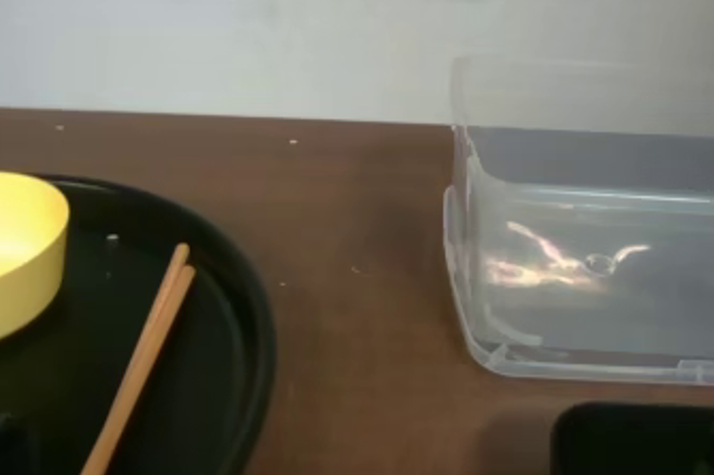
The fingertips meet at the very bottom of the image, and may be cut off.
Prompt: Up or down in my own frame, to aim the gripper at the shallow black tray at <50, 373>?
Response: Down

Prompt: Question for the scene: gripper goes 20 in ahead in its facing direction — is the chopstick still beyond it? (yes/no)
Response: No

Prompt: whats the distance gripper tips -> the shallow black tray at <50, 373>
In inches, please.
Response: About 11.3 in

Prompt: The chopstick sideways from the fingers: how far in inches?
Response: Left: 4.1 in

